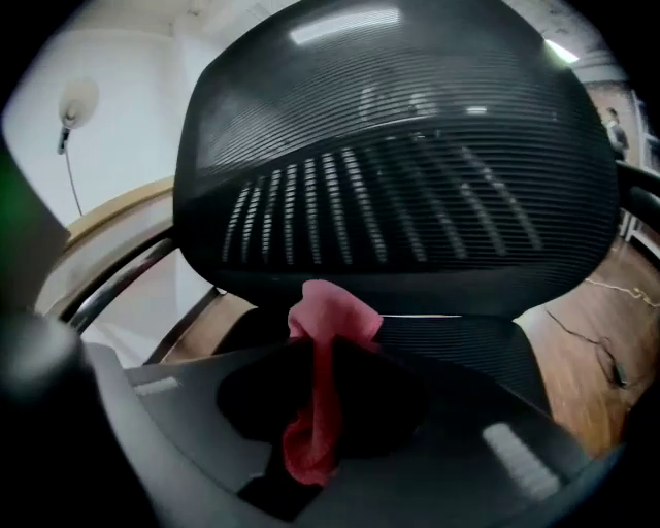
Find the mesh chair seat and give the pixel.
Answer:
(464, 344)

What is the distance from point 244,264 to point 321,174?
0.139 metres

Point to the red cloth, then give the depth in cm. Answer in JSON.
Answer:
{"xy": [331, 316], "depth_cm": 11.4}

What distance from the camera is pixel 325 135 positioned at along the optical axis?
103mm

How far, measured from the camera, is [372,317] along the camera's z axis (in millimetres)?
119

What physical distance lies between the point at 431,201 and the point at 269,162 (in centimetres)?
13.9

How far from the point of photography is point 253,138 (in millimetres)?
122

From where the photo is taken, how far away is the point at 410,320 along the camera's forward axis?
19.1 cm

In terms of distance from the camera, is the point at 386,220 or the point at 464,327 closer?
the point at 386,220

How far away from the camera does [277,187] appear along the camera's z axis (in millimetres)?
132

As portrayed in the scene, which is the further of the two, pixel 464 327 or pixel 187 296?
pixel 187 296

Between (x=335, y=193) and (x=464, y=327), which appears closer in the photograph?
(x=335, y=193)

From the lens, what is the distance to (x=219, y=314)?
1.020m

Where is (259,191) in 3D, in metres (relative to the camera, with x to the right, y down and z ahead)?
(-0.066, -0.069, 0.137)

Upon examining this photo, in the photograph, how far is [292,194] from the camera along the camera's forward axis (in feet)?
0.430

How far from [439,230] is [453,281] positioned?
0.180 ft

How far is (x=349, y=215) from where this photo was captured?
12.3 centimetres

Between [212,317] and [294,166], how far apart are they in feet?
4.336

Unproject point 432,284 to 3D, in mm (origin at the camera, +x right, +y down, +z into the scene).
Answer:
(100, 21, 130)
